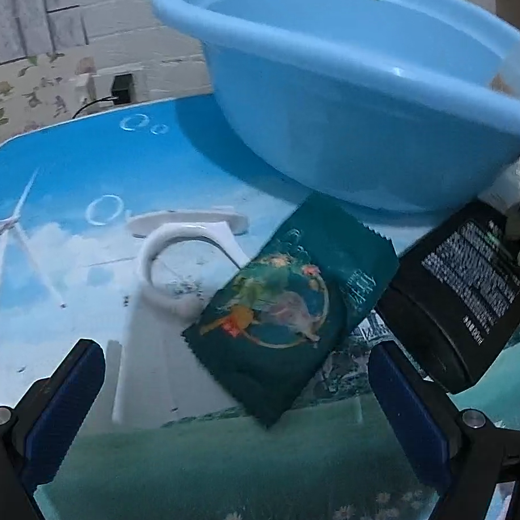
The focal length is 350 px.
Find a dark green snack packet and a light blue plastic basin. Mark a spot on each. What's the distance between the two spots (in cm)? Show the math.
Dark green snack packet: at (271, 326), depth ≈ 12.1 cm
Light blue plastic basin: at (353, 77), depth ≈ 8.2 cm
Offset in the image plane ≈ 7.5 cm
Depth offset = 12.1 - 8.2 = 3.9 cm
Distance = sqrt(offset in the image plane^2 + depth offset^2) = sqrt(7.5^2 + 3.9^2) = 8.5 cm
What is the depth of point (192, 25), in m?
0.10
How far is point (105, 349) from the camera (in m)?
0.13
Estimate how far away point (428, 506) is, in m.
0.09
